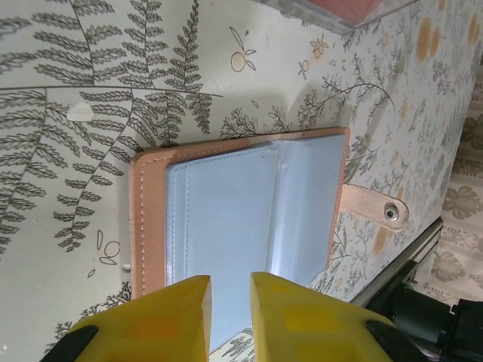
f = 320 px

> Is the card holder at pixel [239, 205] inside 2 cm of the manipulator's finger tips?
Nope
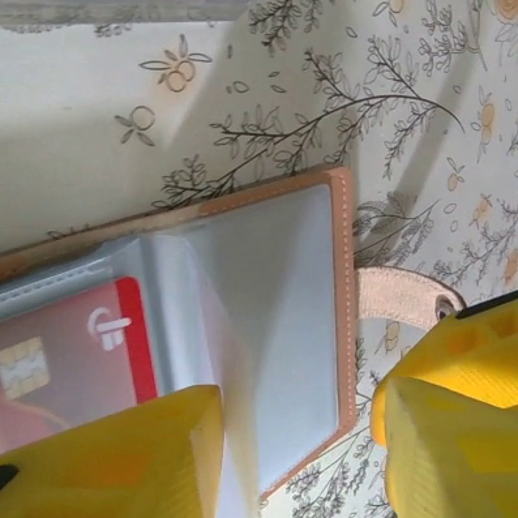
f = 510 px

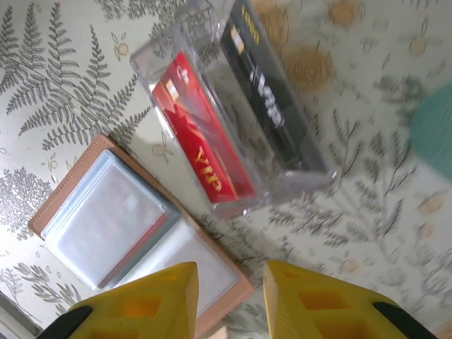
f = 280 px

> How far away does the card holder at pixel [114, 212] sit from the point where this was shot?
20.0 cm
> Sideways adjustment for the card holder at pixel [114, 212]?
8.3 cm to the left
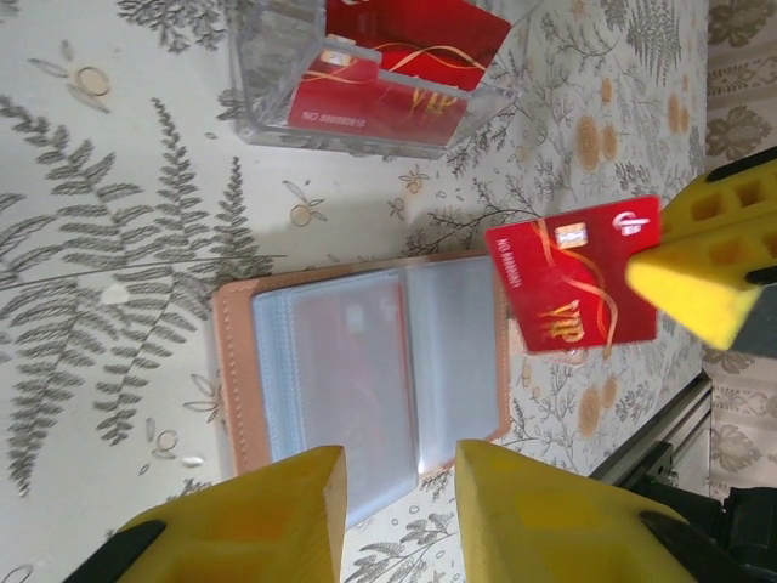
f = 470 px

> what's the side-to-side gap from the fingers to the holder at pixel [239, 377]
5.2 cm to the left
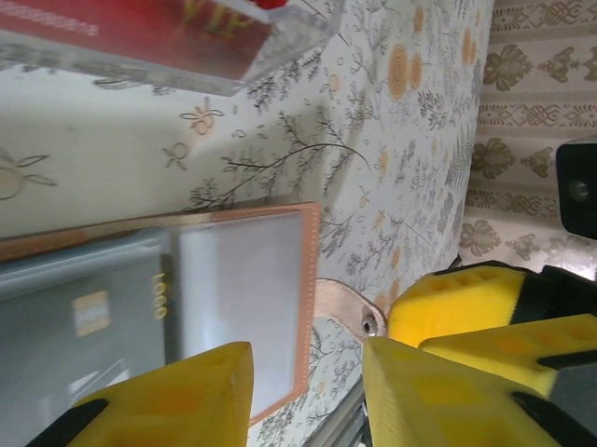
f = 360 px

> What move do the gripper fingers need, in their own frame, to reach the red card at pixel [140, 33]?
4.4 cm to the left / 7.6 cm up / 3.6 cm forward
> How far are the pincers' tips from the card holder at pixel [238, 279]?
6.1 cm
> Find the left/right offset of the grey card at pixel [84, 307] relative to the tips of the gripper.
5.9 cm to the left
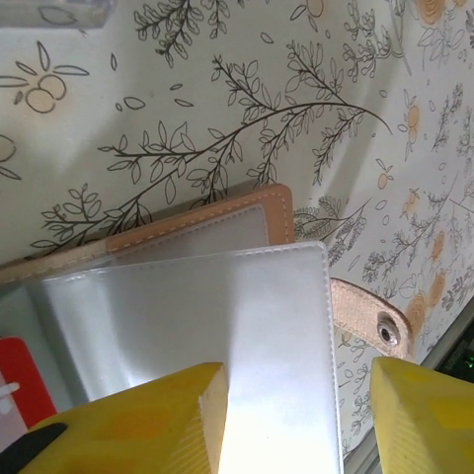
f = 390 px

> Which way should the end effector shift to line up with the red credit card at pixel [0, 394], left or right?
Left
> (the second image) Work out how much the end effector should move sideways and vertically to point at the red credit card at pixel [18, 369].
5.6 cm to the left / 0.2 cm up
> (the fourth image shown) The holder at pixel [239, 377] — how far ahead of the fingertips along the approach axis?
5.7 cm
